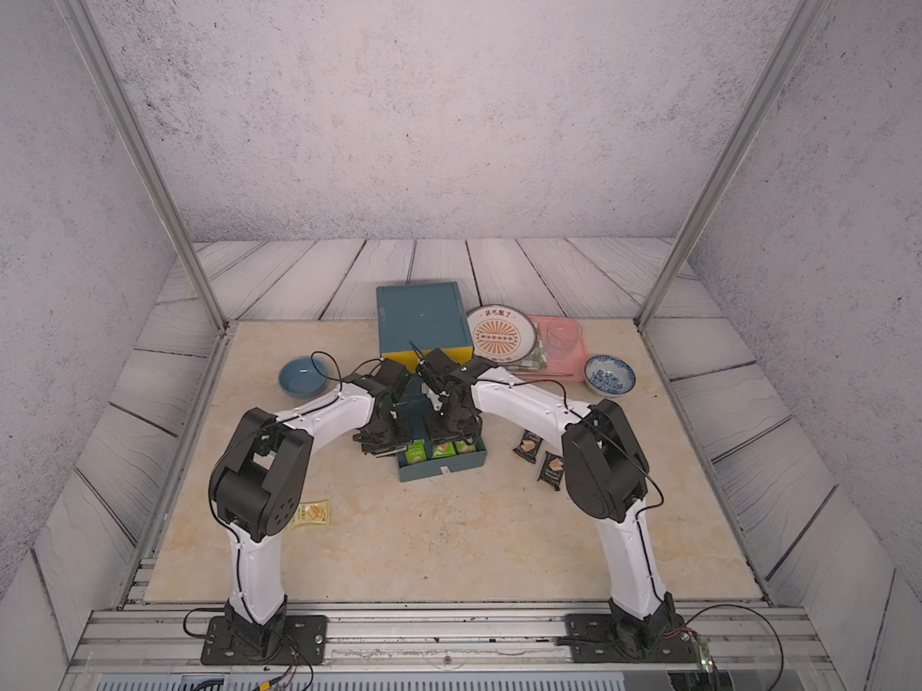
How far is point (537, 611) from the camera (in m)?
0.791
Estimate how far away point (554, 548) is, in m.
0.851
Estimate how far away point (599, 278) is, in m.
1.170
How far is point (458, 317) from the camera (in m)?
0.941
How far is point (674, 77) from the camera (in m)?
0.819
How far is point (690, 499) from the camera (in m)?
0.917
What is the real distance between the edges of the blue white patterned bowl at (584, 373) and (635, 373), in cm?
11.2
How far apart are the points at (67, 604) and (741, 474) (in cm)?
125.8
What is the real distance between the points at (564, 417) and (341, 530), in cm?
52.0
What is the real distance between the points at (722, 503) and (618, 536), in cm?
55.0
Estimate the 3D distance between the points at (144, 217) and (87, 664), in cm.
82.1
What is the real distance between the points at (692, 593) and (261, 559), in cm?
75.3
